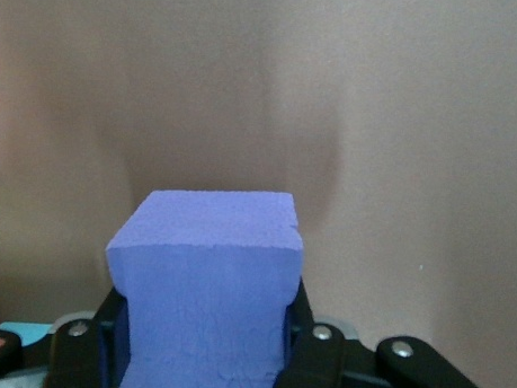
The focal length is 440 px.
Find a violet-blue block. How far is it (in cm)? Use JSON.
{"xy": [206, 263], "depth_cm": 12.9}
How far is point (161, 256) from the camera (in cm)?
12.9
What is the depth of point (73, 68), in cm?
18.9
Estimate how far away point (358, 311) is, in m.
0.196
